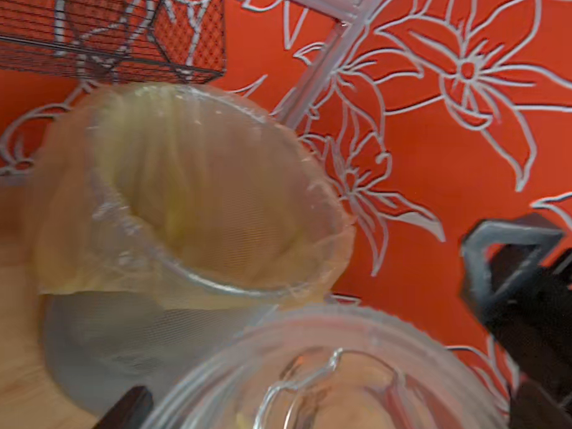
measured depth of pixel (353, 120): 834 mm
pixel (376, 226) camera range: 826 mm
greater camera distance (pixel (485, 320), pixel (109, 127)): pixel (109, 127)
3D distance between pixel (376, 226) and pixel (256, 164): 374 mm
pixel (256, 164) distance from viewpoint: 535 mm
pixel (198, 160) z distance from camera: 536 mm
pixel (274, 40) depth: 736 mm
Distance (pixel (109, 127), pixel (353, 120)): 543 mm
